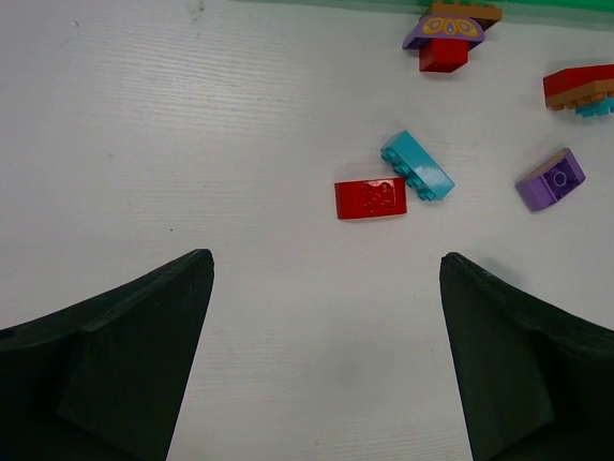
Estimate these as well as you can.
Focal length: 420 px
Prompt: Does the left side of the frame lie nearer to the cyan lego @ (413, 163) than the right side does?
Response: no

Prompt: Which image direction, right or left, takes a centred tool away from the cyan lego @ (413, 163)?
Response: left

